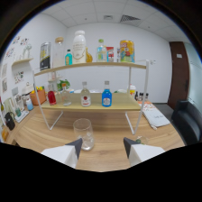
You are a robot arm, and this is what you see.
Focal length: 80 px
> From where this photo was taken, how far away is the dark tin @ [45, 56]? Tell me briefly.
About 22.9 centimetres from the camera.
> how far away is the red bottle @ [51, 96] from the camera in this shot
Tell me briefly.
Its depth is about 31.6 centimetres.
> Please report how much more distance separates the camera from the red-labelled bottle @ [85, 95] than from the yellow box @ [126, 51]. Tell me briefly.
Looks like 7.4 centimetres.
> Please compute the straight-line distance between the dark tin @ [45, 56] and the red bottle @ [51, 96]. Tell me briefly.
Estimated: 19.5 centimetres.
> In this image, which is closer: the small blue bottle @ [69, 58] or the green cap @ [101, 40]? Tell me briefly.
the green cap
